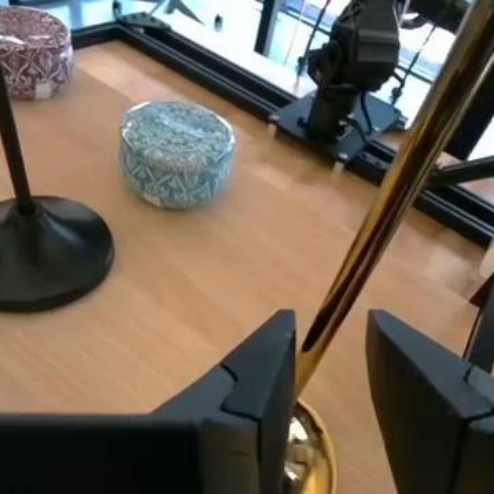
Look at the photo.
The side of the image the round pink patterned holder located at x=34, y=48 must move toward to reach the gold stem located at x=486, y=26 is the right.
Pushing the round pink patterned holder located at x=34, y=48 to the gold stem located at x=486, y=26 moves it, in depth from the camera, closer
